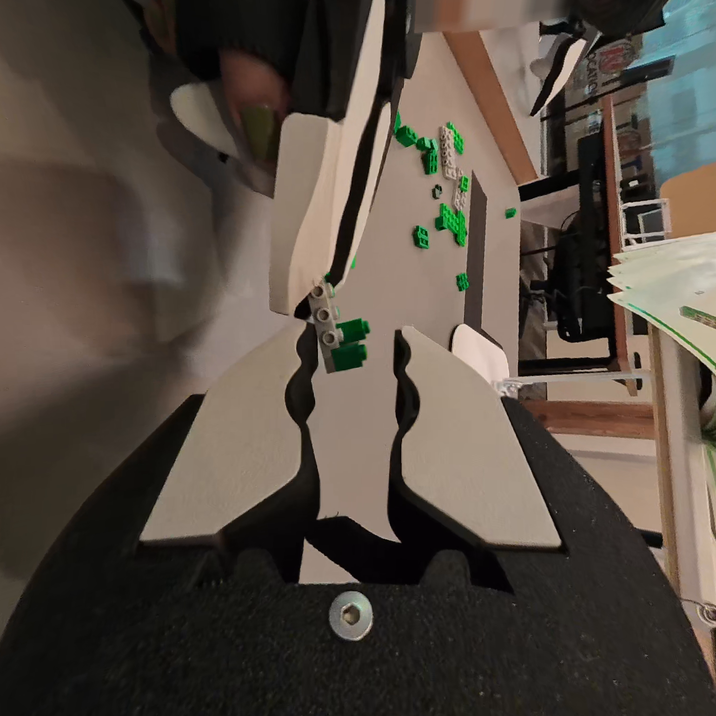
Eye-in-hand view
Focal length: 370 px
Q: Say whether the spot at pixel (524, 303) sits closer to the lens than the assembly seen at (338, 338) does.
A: No.
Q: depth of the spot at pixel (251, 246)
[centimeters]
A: 17.9 cm.
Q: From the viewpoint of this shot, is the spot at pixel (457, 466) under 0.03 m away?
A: No.
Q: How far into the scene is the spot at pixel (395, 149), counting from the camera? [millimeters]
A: 291 mm.
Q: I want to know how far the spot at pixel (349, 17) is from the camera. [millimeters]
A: 86 mm.
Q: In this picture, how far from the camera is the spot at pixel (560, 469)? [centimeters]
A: 7.5 cm.
